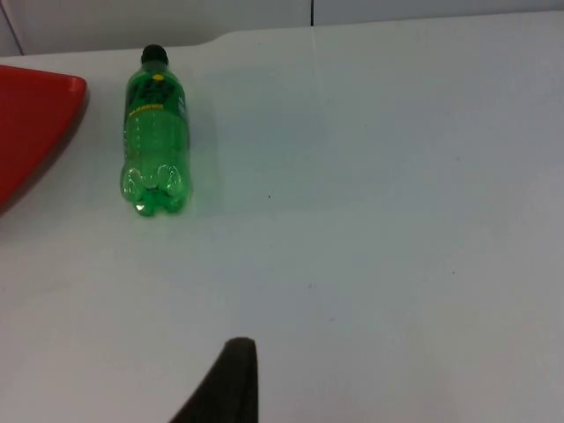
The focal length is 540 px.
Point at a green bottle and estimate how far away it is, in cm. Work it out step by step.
Location: (155, 182)
Endpoints: (124, 130), (188, 130)
Size in the image = 188 - 124 = 64 px
Actual size: about 6.1 cm
Distance from the camera = focal length * actual size / size in the image = 540 * 6.1 / 64 = 51.5 cm
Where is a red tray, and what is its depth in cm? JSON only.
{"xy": [40, 101], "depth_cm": 63.4}
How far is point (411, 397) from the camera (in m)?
0.391
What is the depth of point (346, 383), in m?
0.400
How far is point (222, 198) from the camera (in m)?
0.529
